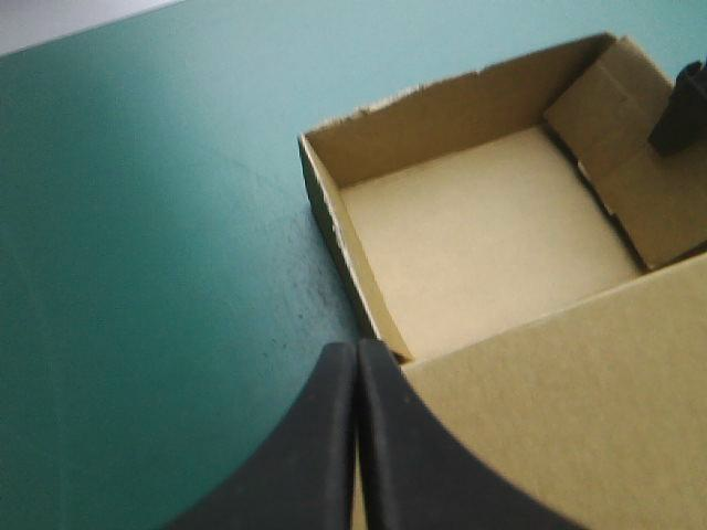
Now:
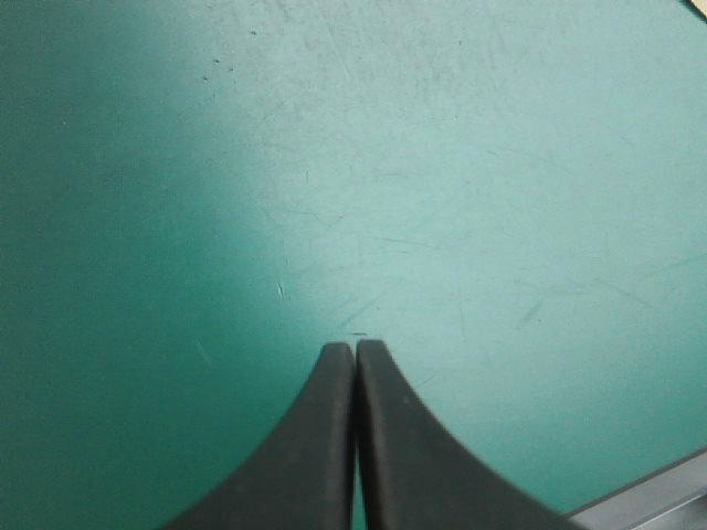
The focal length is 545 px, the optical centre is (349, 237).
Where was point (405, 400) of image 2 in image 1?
on the gripper
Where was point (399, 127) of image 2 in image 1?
hidden
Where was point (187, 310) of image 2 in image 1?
out of view
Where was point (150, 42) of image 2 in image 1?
[225, 329]
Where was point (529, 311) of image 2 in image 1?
out of view
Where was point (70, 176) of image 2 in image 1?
[165, 443]
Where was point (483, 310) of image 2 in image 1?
out of view
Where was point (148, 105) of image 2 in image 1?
[223, 379]
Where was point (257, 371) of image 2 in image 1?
out of view
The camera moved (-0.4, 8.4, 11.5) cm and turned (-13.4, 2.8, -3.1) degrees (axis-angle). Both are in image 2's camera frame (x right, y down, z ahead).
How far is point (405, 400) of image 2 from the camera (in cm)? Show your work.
Match in image 1: it moves with the camera, so can't triangulate
Estimated depth ≈ 9.0 cm
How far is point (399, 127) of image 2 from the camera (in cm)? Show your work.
Match in image 1: hidden, so can't triangulate
Estimated depth ≈ 33.5 cm
